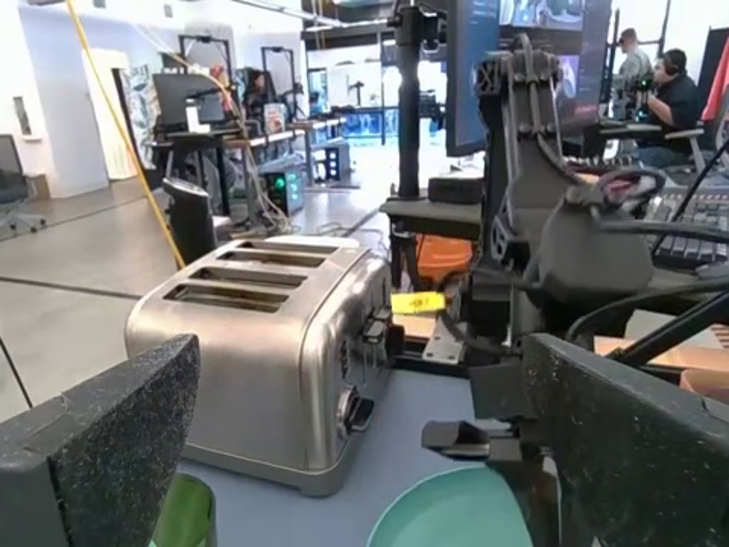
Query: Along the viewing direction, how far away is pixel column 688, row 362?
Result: About 670 millimeters from the camera.
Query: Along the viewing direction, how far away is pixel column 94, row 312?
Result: About 3082 millimeters from the camera.
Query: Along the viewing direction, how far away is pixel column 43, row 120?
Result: About 5284 millimeters from the camera.
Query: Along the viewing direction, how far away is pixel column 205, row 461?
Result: About 527 millimeters from the camera.
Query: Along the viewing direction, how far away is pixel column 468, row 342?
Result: About 709 millimeters from the camera.
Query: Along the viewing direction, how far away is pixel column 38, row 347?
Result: About 2630 millimeters from the camera.
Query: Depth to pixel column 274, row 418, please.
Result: 475 millimeters from the camera.
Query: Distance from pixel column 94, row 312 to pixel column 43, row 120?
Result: I get 3515 millimeters.
